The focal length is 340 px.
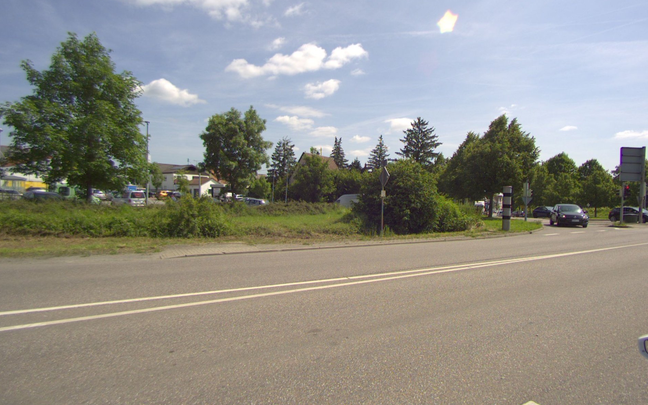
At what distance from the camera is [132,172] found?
1942 cm

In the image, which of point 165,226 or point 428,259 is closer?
point 428,259

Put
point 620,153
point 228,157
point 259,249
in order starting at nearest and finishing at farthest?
1. point 259,249
2. point 228,157
3. point 620,153

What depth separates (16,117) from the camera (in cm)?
1556

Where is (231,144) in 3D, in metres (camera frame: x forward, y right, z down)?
(27.19, -7.46, -4.47)

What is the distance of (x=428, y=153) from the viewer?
64.2m

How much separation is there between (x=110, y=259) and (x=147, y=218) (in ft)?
21.1

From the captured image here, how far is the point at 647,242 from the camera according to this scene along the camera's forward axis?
13.4 meters

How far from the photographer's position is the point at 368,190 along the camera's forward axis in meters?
23.1

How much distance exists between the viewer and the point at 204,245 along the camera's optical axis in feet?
32.6

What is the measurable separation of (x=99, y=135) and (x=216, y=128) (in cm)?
833

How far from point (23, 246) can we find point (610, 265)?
50.4 ft

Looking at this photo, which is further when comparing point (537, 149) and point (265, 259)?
point (537, 149)

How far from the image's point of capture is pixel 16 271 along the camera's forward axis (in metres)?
6.61

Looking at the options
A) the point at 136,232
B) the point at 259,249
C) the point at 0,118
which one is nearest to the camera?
the point at 259,249

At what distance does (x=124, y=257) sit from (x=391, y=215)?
1483 centimetres

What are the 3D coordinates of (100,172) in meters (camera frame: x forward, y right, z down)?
(18.66, -12.28, -1.57)

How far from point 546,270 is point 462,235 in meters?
7.14

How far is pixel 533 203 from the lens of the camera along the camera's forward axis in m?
78.1

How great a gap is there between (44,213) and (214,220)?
7.58 meters

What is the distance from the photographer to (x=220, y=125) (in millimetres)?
24839

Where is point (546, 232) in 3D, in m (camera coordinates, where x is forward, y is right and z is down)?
(17.29, 11.49, 1.51)

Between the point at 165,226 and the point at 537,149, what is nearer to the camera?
the point at 165,226
